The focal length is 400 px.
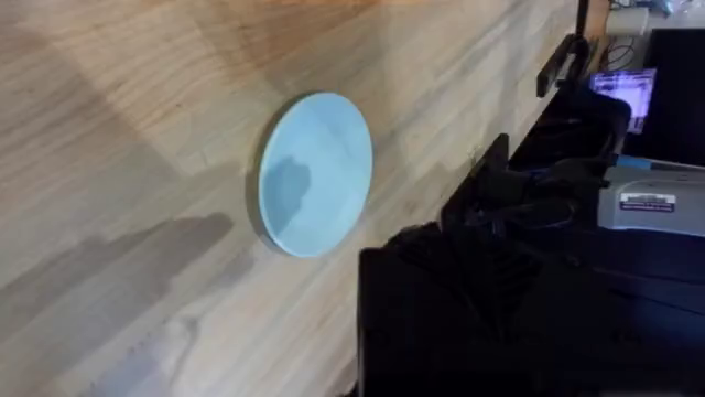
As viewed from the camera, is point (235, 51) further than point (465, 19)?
No

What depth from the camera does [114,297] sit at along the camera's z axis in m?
0.193

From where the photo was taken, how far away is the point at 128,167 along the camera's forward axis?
0.186m

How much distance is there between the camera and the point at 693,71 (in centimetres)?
185.1

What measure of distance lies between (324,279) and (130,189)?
173mm

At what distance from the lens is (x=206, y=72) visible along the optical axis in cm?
20.6

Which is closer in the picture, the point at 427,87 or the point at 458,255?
the point at 458,255

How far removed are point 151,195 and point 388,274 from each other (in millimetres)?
124

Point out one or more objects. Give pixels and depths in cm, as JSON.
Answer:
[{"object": "plate", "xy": [314, 171], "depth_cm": 27.8}]

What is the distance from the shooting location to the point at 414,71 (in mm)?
363

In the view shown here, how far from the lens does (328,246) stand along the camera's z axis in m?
0.307

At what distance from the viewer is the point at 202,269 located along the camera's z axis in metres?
0.229

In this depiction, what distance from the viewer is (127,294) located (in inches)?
7.78

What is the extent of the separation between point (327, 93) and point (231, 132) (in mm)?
82

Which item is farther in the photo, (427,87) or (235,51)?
(427,87)

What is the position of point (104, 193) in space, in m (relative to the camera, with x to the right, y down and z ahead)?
(-0.110, -0.004, 0.180)

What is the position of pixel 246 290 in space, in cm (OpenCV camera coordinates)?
(-6.7, 5.7, 25.9)

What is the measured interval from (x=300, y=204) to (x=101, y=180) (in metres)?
0.123
